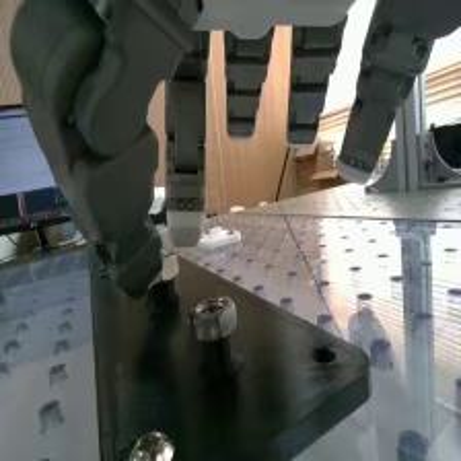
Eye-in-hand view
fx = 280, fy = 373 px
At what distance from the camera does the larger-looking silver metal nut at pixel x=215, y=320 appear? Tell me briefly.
Close to 7.9cm.
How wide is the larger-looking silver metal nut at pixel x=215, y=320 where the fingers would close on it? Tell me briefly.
Maybe 1.2cm.
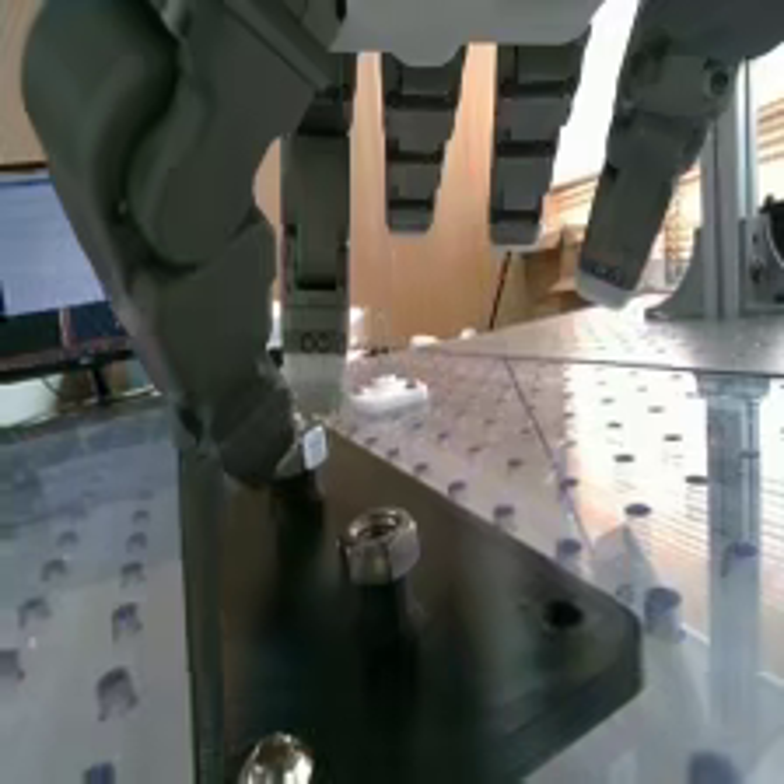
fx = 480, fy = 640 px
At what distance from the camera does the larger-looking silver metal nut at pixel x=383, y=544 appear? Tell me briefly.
Close to 8.1cm.
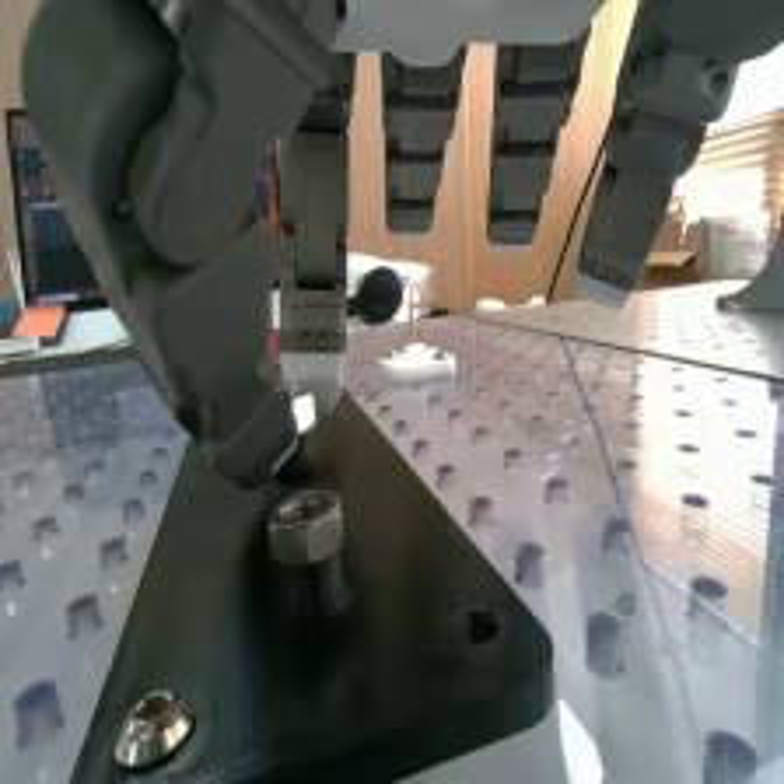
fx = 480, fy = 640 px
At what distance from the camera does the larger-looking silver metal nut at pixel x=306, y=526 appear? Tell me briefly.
Close to 8.2cm.
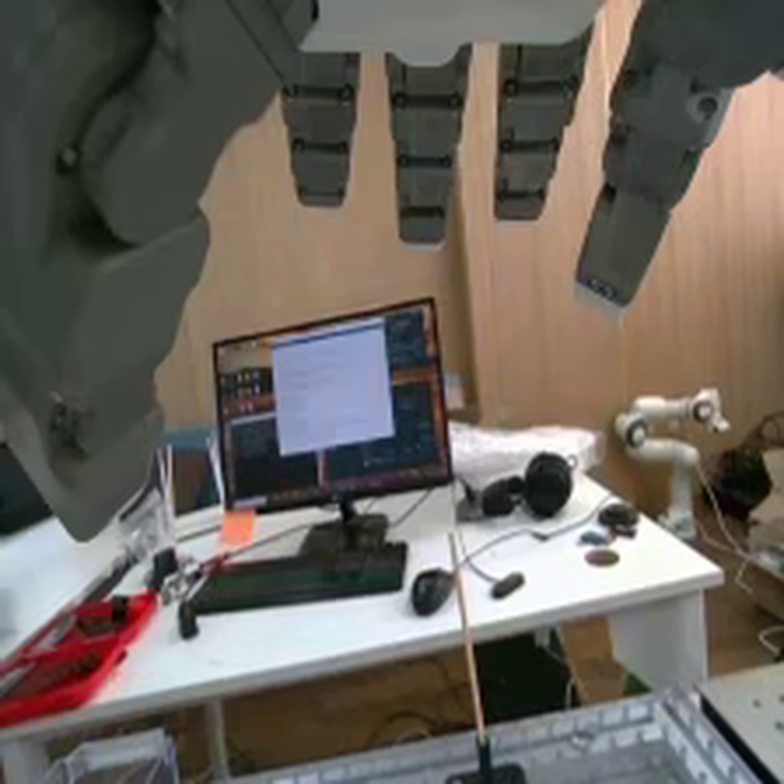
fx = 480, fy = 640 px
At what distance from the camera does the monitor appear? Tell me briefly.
Close to 110.5cm.
